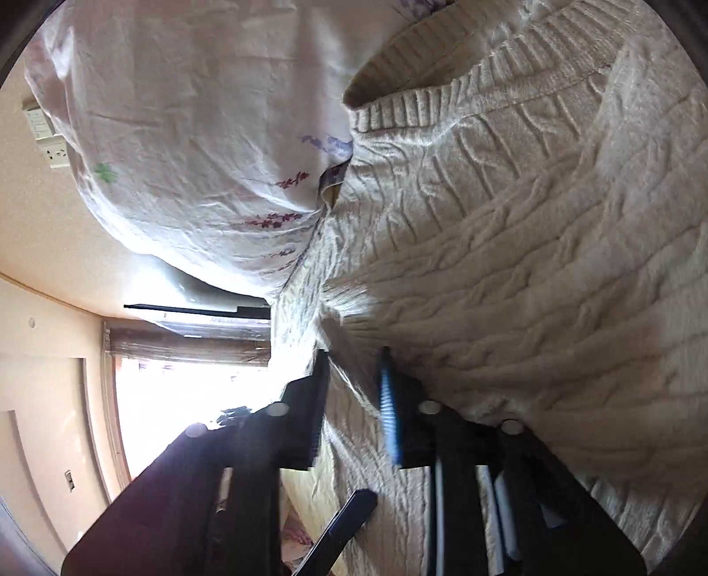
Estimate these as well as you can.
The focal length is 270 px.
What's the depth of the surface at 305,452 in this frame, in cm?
6.4
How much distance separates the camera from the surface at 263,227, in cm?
24.6
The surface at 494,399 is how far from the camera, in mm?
82
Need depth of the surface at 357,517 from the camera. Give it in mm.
137
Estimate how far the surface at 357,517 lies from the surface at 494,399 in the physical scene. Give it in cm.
13.7
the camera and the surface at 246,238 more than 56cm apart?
no
